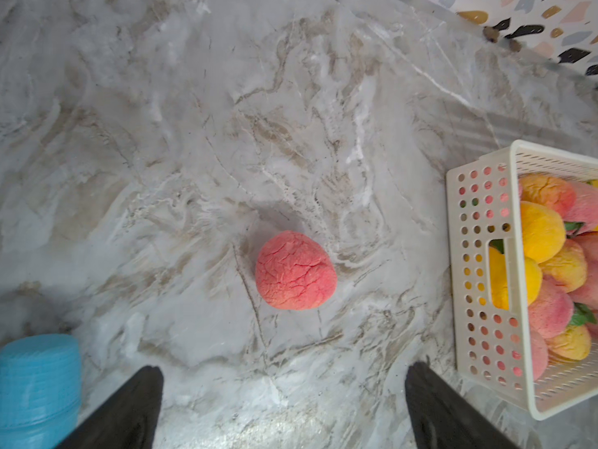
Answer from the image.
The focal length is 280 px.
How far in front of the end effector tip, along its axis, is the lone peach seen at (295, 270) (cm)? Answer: 10.2
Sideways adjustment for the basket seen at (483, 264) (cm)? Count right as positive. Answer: 21.3
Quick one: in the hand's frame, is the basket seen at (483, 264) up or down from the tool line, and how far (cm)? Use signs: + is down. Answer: 8.4
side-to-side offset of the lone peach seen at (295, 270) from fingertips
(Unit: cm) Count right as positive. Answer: 0.9
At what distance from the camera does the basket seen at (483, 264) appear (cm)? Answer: 29.5
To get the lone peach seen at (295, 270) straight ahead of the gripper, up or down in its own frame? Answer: down
